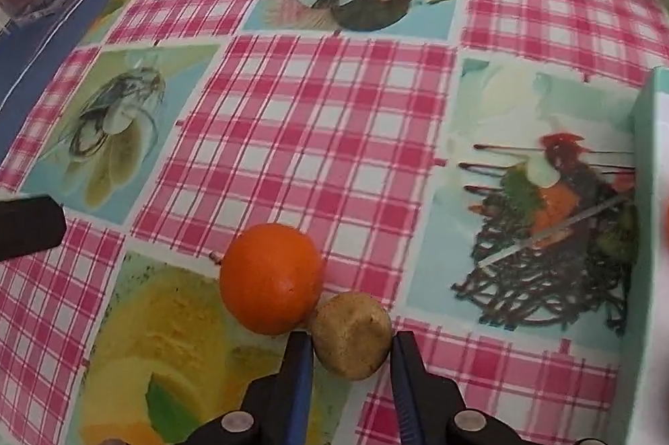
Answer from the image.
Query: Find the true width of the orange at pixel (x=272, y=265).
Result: approx. 3.2 centimeters
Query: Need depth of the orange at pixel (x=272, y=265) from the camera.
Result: approx. 12.0 centimeters
